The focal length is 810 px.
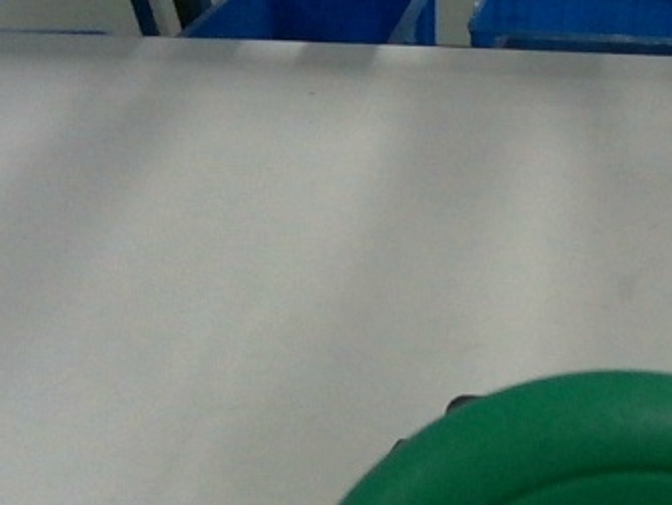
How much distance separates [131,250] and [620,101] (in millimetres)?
312

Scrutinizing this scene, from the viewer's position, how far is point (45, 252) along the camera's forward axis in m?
0.464

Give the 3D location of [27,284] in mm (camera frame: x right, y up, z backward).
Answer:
(-158, -17, -446)

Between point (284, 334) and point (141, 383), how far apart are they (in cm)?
6.8

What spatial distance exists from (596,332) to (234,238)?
20.2 centimetres

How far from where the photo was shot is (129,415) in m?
0.370

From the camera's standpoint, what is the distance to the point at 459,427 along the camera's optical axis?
7.3 cm

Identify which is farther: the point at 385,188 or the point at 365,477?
the point at 385,188

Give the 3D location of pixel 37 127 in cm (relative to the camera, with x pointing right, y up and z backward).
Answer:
(-19.1, 8.1, -56.2)

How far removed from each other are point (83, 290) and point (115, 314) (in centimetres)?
2.8

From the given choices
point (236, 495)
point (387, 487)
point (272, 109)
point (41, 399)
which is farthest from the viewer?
point (272, 109)

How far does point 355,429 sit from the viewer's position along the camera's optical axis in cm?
34.6

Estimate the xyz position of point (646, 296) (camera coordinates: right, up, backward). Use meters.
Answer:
(0.154, -0.022, -0.381)

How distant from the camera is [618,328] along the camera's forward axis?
0.368 m

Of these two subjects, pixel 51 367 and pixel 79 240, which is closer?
pixel 51 367

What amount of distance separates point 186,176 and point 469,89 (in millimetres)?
190

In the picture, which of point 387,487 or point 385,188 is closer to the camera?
point 387,487

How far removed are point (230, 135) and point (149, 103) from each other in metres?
0.074

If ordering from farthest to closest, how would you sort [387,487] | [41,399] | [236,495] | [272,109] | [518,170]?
1. [272,109]
2. [518,170]
3. [41,399]
4. [236,495]
5. [387,487]

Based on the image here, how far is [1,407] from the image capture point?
1.263 feet

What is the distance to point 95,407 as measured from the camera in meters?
0.376

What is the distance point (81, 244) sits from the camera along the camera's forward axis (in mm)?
466

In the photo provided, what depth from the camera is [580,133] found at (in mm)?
485
